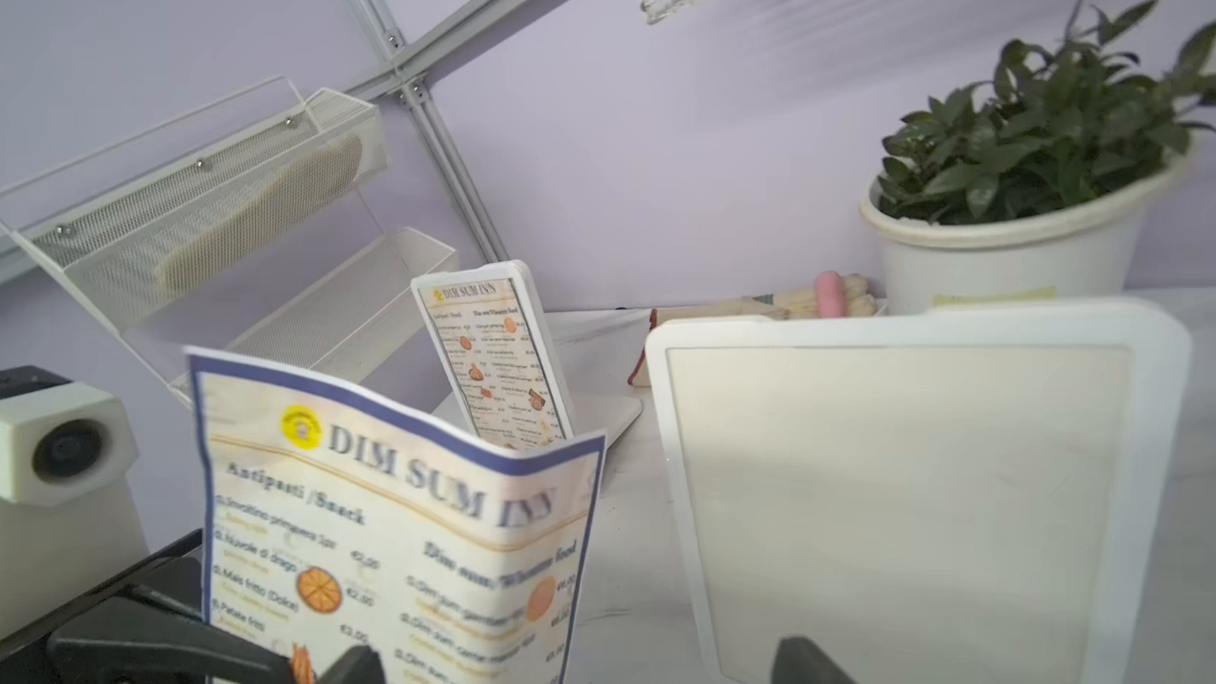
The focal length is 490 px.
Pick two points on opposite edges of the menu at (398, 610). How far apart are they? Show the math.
True span ≈ 12.4 cm
Opposite edges: (205, 578), (569, 640)
Span in pixels = √((569 − 205)² + (640 − 578)²) = 369 px
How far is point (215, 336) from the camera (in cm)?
57.1
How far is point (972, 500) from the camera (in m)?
0.175
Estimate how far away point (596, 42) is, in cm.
54.3
